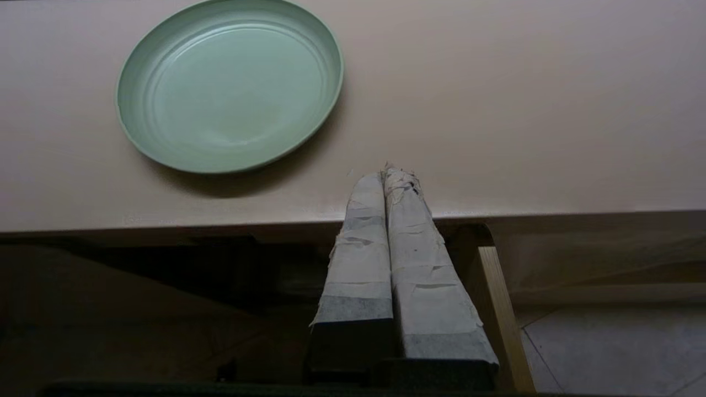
Q1. Work out how far the surface at (268,47) is from the camera's viewpoint. Tell me briefly.
A1. I'd estimate 35.9 centimeters.

Q2. Work out how far the surface at (245,63) is from the camera's viewpoint. Tell me briefly.
A2. I'd estimate 35.2 centimeters.

Q3. Work out how far the surface at (132,348) is from the camera's viewpoint. Tell me briefly.
A3. I'd estimate 116.9 centimeters.

Q4. Work out how far the surface at (73,56) is from the camera's viewpoint. Tell me briefly.
A4. I'd estimate 36.2 centimeters.

Q5. Work out how far the surface at (508,110) is from the camera's viewpoint. Tell me briefly.
A5. I'd estimate 32.5 centimeters.

Q6. Work out how far the surface at (316,112) is from the camera's viewpoint. Tell me briefly.
A6. I'd estimate 32.2 centimeters.

Q7. Is the surface at (190,359) nearer than 280 centimeters to the camera or not?
A7. Yes.

